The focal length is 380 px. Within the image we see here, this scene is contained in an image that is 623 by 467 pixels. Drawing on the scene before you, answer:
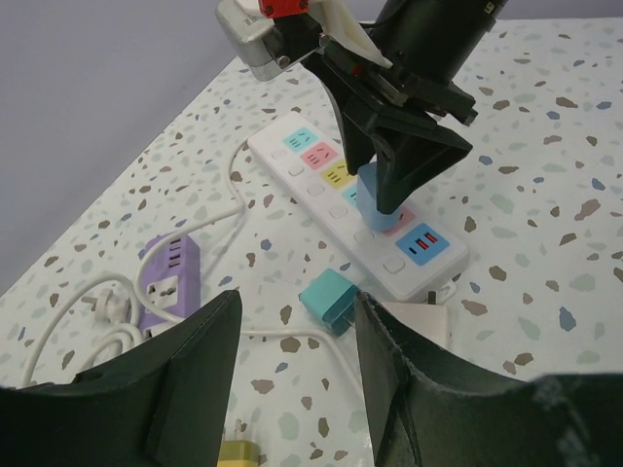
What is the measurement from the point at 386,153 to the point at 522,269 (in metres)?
0.182

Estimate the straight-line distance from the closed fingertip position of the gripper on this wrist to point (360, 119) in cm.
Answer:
10.2

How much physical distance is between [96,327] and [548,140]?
1.706 feet

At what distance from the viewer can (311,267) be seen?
1.242 feet

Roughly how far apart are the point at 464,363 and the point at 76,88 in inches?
23.96

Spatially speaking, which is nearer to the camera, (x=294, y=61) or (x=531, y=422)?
(x=531, y=422)

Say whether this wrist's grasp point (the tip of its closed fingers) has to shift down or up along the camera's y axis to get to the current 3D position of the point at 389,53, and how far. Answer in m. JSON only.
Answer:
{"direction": "up", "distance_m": 0.120}

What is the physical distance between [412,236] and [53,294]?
0.419 meters

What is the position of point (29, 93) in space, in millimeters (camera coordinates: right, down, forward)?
(-359, -178, 468)

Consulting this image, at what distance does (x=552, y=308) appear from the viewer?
11.72 inches

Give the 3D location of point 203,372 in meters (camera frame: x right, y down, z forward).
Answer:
(-0.029, 0.035, 0.097)

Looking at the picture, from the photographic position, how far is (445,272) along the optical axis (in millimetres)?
313

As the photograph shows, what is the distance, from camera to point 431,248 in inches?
12.68

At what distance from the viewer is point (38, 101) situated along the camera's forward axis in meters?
0.478

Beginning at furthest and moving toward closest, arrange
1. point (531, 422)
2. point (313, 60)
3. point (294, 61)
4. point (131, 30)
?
point (131, 30)
point (313, 60)
point (294, 61)
point (531, 422)

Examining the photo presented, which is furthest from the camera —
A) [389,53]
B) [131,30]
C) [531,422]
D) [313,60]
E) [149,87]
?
[149,87]

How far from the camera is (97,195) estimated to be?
1.806ft

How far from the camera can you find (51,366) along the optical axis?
384 millimetres

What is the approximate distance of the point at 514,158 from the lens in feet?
1.304

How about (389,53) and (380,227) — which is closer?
(389,53)

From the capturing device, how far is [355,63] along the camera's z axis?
196 millimetres

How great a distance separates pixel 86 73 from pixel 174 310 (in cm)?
38.7

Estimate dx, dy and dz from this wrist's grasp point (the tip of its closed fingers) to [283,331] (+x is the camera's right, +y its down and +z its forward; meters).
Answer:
(-0.022, 0.060, 0.190)

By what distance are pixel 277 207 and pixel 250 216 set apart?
0.110ft

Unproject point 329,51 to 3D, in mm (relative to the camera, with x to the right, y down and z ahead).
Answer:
(6, -102, 207)

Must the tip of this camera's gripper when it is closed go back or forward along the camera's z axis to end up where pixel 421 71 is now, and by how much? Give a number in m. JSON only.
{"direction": "forward", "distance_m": 0.058}

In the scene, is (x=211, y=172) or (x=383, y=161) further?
(x=211, y=172)
